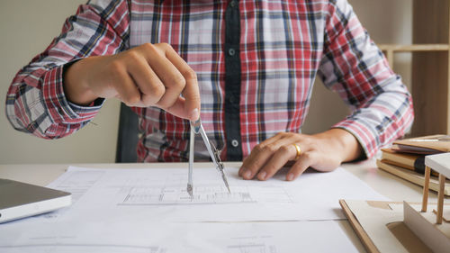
The paper sheet located at 207,194 and point 255,179: distance?
a: 22 centimeters
b: 12 centimeters
c: 41 centimeters
Answer: b
What's the distance to point 46,212 from the camera position?
a: 67 centimeters
b: 108 centimeters
Answer: a
Estimate the real-world distance between the shirt cuff located at 61,101 and the drafting compass located at 211,151.
a: 28 centimeters
b: 14 centimeters
Answer: a
the depth at the paper sheet located at 207,194?
a: 75 centimeters
b: 143 centimeters
Answer: a
Is the gap between the camera and the shirt cuff located at 61,101 smaller than 200 centimeters?
a: Yes
b: No
Answer: a
Verify: the drafting compass located at 211,151 has smaller depth from the camera than point 298,24.
a: Yes
b: No
Answer: a
